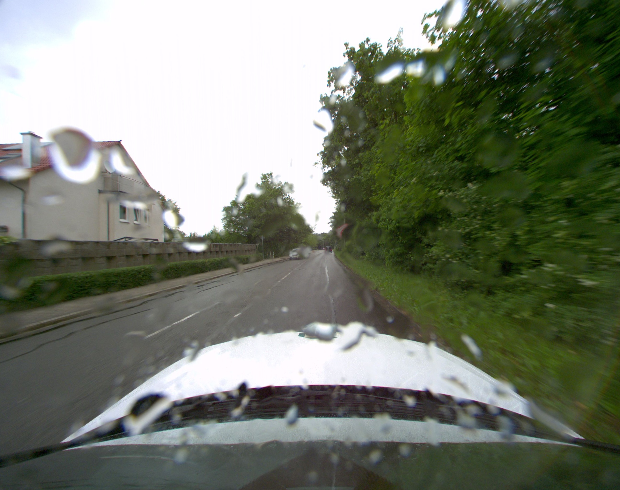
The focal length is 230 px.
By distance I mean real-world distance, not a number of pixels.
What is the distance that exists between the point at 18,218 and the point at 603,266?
20901 millimetres

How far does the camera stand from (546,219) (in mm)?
3213

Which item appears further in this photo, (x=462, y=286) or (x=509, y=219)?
(x=462, y=286)

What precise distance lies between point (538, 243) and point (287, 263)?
819 inches

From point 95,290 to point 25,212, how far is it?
8.36m

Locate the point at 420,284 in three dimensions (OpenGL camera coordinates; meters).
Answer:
(2.89, -1.09, -6.33)

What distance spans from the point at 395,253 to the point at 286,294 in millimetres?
4224

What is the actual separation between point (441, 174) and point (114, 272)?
472 inches

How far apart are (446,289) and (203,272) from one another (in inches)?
581

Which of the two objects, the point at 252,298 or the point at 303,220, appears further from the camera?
the point at 303,220

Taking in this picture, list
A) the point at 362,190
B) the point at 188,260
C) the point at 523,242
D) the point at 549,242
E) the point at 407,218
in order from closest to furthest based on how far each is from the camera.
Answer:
1. the point at 549,242
2. the point at 523,242
3. the point at 407,218
4. the point at 362,190
5. the point at 188,260

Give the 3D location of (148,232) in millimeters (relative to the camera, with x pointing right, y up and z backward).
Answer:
(-13706, 942, -19181)

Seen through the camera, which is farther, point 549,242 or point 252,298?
point 252,298

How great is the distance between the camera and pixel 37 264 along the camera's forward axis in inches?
302

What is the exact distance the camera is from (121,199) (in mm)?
16497

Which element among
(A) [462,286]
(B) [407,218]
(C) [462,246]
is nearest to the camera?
(A) [462,286]

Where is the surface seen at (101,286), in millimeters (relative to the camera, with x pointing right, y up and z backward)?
(-7984, -1581, -8700)

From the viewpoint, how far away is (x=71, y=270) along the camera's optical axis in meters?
8.65

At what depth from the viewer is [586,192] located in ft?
9.64

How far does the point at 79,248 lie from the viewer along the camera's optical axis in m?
9.04

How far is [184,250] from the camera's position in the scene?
15489mm

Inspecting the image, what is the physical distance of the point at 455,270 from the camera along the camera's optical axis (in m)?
5.15

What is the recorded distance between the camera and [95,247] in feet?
31.9
